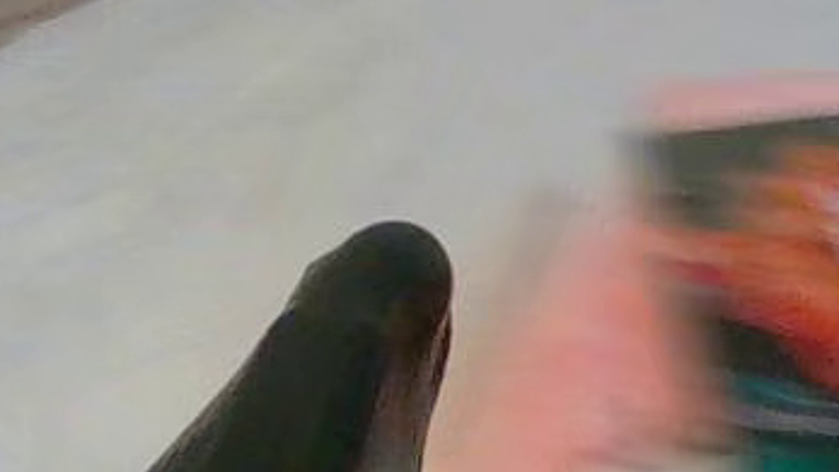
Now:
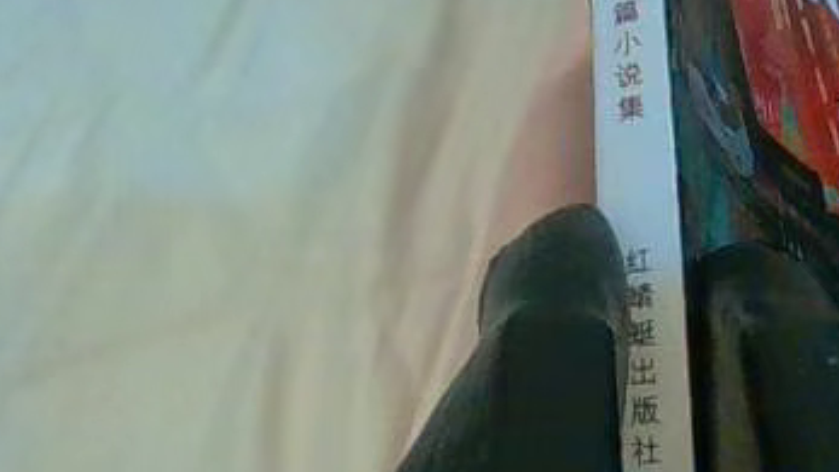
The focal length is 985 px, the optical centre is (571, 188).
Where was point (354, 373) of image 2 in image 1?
out of view
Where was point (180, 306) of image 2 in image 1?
hidden
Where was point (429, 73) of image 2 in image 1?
[494, 287]
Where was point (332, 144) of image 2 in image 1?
hidden
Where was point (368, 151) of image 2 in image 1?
hidden
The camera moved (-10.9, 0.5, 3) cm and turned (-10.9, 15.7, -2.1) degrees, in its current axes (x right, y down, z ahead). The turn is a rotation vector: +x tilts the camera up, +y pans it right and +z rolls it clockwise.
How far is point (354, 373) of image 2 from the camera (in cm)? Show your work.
In image 1: out of view, so can't triangulate
Depth by eye ≈ 31.5 cm
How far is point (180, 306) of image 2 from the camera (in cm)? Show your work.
In image 1: hidden, so can't triangulate
Depth by eye ≈ 32.2 cm
